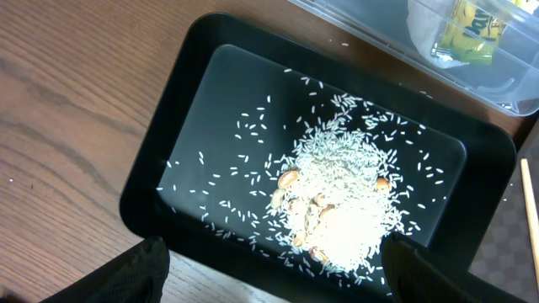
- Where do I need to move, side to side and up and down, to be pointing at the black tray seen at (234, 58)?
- Left by 3.3 centimetres, up by 3.9 centimetres
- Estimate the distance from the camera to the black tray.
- Around 24.8 centimetres
